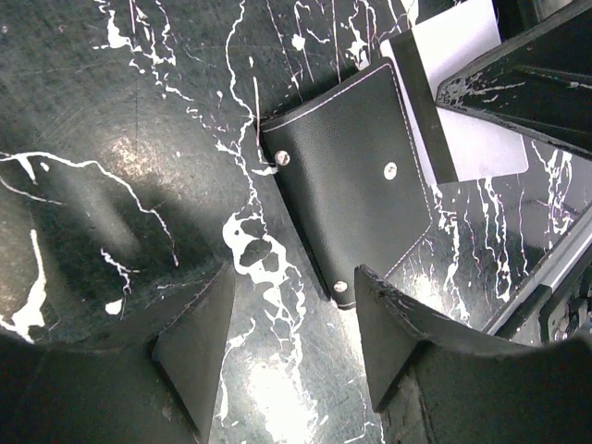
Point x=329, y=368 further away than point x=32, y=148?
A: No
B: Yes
B
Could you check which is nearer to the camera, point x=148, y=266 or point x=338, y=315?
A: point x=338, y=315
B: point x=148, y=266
B
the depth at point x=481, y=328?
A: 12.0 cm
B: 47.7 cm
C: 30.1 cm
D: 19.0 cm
C
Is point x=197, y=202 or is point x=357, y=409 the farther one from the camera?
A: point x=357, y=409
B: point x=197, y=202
A
